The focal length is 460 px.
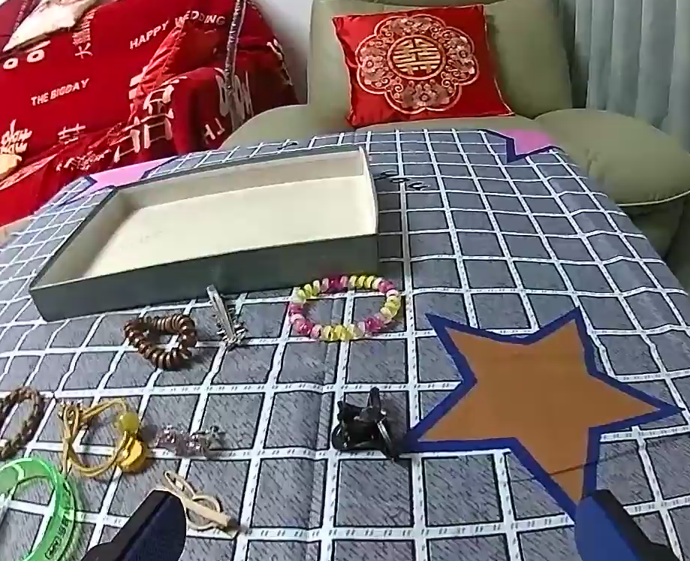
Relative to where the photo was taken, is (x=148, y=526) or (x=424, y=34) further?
(x=424, y=34)

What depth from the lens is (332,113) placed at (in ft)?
3.711

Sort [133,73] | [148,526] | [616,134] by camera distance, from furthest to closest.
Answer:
[133,73] > [616,134] > [148,526]

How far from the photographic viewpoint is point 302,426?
0.225 metres

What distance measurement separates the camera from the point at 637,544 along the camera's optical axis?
0.064 meters

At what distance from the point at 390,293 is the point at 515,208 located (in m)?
0.193

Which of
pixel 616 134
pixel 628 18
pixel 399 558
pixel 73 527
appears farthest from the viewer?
pixel 628 18

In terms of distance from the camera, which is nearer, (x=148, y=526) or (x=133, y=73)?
(x=148, y=526)

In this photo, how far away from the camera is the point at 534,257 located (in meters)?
0.342

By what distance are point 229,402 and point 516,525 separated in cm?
16.2

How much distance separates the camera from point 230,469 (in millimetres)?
209

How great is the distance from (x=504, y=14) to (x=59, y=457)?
144.1 centimetres

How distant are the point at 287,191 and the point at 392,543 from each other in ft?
1.256

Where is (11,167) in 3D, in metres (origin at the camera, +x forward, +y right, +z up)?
(1.472, -1.332, 0.521)

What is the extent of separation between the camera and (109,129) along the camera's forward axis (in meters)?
1.410

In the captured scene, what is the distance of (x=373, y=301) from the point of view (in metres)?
0.308

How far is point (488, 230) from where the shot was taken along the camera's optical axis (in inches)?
14.98

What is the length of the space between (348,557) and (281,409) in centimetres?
9.1

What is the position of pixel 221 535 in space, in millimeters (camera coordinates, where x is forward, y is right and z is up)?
(178, -58, -111)

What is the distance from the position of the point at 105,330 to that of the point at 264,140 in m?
0.649

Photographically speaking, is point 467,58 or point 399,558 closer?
point 399,558

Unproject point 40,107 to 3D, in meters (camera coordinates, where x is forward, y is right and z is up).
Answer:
(1.542, -1.267, 0.786)

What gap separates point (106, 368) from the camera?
0.924ft
